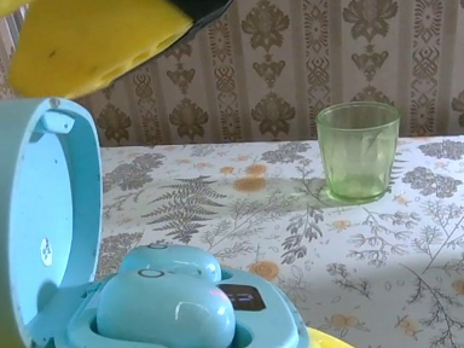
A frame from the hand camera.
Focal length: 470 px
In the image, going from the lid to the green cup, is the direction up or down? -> up
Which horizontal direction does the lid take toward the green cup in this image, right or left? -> right
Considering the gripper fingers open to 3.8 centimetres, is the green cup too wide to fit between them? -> Yes
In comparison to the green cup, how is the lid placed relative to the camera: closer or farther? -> closer
